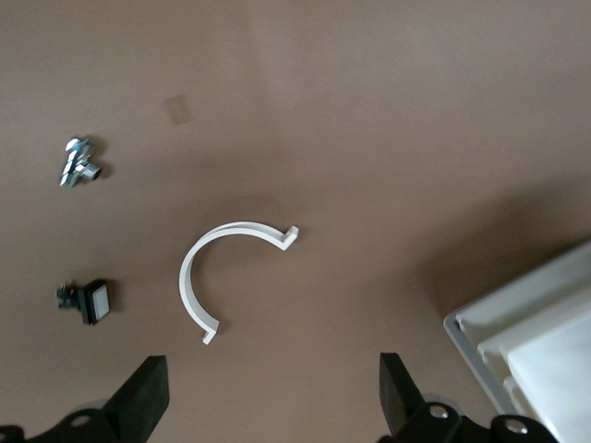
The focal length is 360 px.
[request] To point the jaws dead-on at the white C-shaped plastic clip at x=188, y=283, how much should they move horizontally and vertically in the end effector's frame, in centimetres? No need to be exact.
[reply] The alignment correction needed for the white C-shaped plastic clip at x=188, y=283 in the gripper's own frame is 13 cm to the left and 4 cm down.
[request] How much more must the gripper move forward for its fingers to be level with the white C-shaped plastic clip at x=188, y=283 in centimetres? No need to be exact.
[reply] The white C-shaped plastic clip at x=188, y=283 is 29 cm ahead.
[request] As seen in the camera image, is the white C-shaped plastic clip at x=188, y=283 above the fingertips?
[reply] Yes.
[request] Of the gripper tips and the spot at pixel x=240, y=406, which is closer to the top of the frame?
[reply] The gripper tips are nearer the top of the frame than the spot at pixel x=240, y=406.
